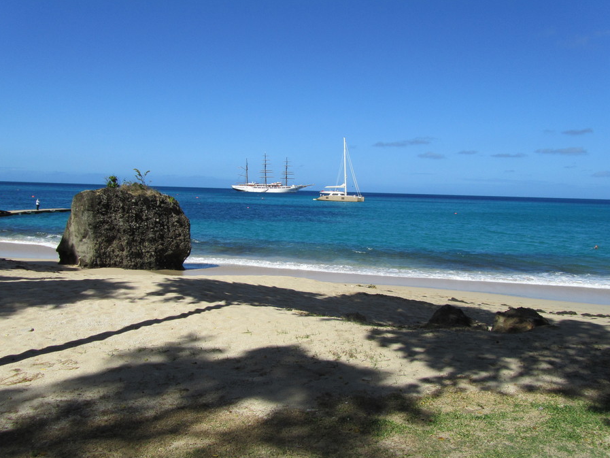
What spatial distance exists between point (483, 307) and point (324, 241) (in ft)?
50.9

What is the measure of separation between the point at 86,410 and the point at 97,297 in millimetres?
4149

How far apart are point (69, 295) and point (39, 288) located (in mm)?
816

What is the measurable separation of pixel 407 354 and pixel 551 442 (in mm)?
2020

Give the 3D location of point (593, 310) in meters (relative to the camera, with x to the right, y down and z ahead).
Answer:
(7.63, 2.17, 12.14)

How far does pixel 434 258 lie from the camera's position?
2165 cm

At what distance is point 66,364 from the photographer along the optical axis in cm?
490

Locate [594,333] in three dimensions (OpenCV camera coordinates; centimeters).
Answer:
(396, 144, 626)

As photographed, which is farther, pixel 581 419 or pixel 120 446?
pixel 581 419

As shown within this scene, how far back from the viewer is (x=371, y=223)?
42448 millimetres

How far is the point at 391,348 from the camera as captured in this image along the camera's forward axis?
571cm

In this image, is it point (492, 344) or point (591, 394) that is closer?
point (591, 394)

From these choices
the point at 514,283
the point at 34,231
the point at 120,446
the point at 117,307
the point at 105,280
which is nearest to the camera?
the point at 120,446

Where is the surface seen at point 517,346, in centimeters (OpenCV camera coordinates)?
(270, 149, 578)

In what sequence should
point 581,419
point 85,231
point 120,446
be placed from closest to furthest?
point 120,446 → point 581,419 → point 85,231

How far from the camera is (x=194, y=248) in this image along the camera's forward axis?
2231 centimetres

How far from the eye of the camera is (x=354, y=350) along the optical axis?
5.62 metres

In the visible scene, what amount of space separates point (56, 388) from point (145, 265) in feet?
32.5

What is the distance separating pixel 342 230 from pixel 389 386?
29.7m

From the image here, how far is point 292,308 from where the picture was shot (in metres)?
9.14

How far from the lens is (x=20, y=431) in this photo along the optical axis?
3487 mm

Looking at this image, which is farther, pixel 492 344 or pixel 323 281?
pixel 323 281

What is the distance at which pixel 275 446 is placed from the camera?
3414 millimetres
